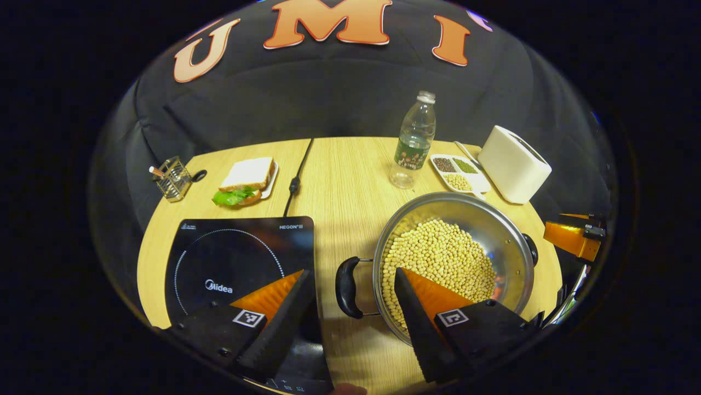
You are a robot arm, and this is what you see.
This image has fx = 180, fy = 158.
Q: Could you estimate how far the spot at x=491, y=229 is from the camera? No need to be exact. Tell me briefly.
A: Looks like 23 centimetres.
Q: Is the spot at x=432, y=283 farther from the camera than the spot at x=230, y=95, or is it the other way around? Answer in a sentence.
A: That's the spot at x=230, y=95.
Q: Could you estimate how far the spot at x=251, y=189 is from the camera? No need to be exact. Tell me briefly.
A: Roughly 30 centimetres from the viewpoint.
Q: Which object lies further away from the lens, the spot at x=418, y=181 or the spot at x=469, y=158? Answer in a sentence.
A: The spot at x=469, y=158 is the farther one.
Q: Are the camera and the spot at x=207, y=195 separated by more than 51 centimetres? Yes or no?
A: No.
